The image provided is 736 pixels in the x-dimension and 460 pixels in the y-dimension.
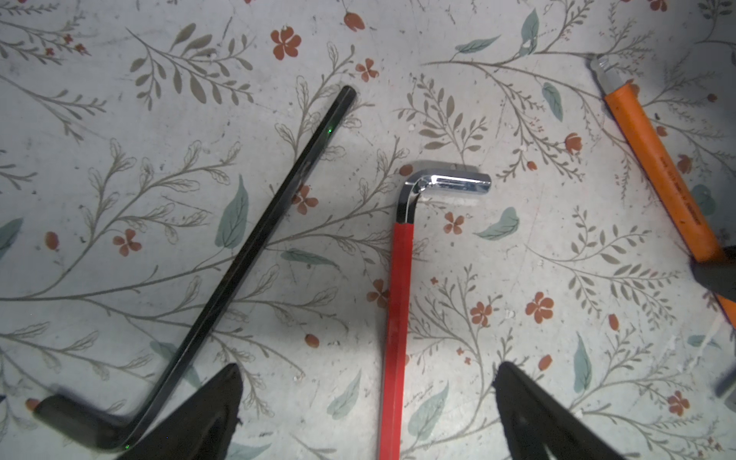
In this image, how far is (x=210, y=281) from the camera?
130 mm

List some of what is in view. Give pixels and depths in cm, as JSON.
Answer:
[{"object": "black hex key", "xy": [258, 247], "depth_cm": 12.7}, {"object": "red-sleeved hex key", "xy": [400, 299], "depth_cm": 13.1}]

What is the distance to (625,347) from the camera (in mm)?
154

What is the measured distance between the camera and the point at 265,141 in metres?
0.136

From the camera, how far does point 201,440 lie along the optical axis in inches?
2.87

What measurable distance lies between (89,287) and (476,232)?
19.9 centimetres

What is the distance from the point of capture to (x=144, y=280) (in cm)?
12.7

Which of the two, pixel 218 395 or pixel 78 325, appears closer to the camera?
pixel 218 395

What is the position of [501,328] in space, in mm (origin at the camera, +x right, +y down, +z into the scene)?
(75, 52, 146)

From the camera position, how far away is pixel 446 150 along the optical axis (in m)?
0.147

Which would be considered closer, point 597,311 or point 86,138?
point 86,138

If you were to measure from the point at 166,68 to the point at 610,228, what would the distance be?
0.262m

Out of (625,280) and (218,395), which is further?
(625,280)

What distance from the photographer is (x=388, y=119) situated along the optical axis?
144 mm

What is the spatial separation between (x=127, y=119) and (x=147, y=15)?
0.051 m

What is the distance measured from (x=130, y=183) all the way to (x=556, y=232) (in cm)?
23.1

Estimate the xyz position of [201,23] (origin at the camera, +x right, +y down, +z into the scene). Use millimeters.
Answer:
(-87, -101, 135)

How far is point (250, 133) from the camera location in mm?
135
